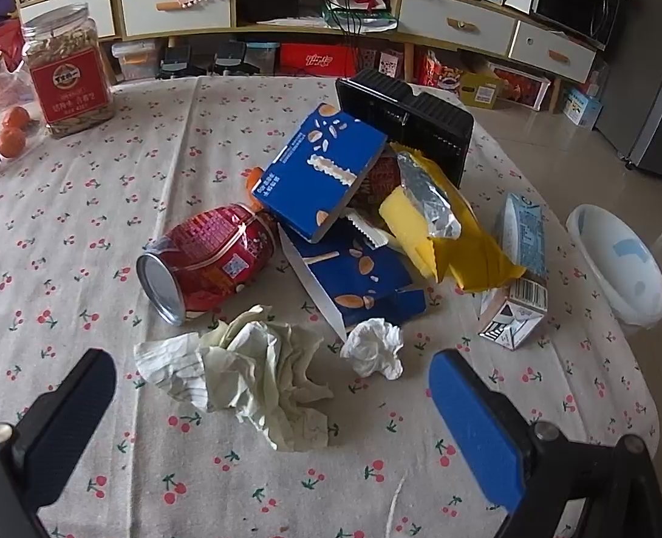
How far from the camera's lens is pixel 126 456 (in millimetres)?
167

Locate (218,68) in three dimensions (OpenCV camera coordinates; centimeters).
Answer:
(-34.0, -63.6, 102.5)

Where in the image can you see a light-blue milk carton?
(526, 238)

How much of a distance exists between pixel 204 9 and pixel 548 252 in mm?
1156

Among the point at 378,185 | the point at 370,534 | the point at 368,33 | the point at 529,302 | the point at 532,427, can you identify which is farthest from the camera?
the point at 368,33

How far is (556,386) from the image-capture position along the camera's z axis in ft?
0.774

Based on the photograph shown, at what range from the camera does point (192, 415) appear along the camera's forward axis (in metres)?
0.195

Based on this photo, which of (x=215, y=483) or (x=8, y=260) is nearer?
(x=215, y=483)

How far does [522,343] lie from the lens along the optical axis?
25.8 centimetres

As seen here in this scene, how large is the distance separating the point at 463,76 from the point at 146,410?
4.506 ft

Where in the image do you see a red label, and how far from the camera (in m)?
(67, 67), 0.286 m

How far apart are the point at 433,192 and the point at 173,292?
0.169m

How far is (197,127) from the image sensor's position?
37.0 centimetres

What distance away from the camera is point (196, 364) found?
164 millimetres

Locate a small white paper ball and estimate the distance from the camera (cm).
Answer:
(375, 348), 22.2 cm

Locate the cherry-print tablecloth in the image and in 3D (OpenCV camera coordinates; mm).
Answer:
(104, 243), at (-179, -19, 258)

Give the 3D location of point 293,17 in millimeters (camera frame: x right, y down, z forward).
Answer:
(-95, -845, 1052)

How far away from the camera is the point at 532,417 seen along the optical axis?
0.220m

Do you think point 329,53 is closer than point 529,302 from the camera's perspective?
No

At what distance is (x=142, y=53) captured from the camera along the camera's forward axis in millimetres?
1006

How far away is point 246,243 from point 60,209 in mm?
196

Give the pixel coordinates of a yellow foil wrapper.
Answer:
(450, 236)

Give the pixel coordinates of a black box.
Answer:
(408,121)
